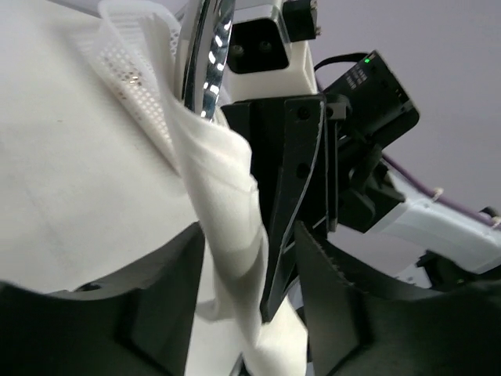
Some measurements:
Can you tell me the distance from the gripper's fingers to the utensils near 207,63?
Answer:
0.077 m
